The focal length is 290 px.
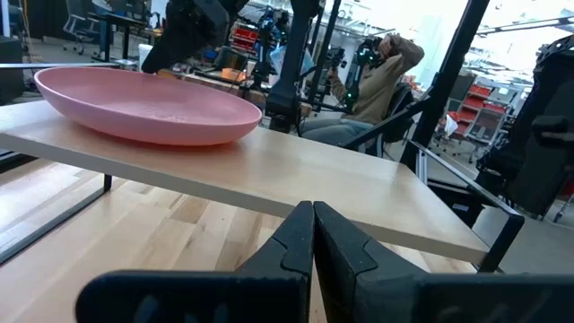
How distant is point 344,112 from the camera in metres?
2.099

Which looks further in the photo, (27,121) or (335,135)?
(335,135)

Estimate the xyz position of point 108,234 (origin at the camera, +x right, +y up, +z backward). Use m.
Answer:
(-0.219, -0.086, -0.350)

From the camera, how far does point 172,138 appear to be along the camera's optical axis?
8.98 inches

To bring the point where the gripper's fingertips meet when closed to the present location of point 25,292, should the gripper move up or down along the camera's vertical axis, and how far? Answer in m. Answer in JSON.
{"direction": "down", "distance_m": 0.095}

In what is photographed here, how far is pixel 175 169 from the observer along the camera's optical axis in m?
0.220

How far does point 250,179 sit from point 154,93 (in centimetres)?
21.1

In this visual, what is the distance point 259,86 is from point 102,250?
5.869 feet

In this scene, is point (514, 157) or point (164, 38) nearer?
point (164, 38)

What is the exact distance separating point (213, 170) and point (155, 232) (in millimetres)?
199

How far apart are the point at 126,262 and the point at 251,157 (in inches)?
7.29

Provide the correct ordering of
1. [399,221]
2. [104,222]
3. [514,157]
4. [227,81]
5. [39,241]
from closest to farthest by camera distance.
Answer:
[399,221], [39,241], [104,222], [514,157], [227,81]

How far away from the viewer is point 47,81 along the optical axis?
0.247m

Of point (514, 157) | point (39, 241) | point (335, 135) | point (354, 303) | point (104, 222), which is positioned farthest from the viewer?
point (335, 135)

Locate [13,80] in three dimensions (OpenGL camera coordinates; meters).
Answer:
(-2.966, 0.902, -3.102)

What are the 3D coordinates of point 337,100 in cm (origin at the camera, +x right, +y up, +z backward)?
(36.1, 47.3, -215.0)

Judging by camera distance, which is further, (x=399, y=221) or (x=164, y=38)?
(x=164, y=38)

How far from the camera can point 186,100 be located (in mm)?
374

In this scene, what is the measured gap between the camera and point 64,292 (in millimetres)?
265

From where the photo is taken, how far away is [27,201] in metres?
0.366

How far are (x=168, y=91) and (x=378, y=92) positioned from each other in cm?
196.2

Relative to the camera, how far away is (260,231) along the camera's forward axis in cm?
43.9

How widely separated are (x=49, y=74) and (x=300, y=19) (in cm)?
52.7

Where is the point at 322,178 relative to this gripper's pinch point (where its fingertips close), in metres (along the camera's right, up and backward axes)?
(0.024, 0.005, -0.185)

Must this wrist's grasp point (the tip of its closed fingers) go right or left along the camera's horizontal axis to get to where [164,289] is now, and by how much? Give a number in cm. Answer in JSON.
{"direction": "left", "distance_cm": 2.5}

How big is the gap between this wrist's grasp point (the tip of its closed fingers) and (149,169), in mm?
151

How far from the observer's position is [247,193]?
21.5cm
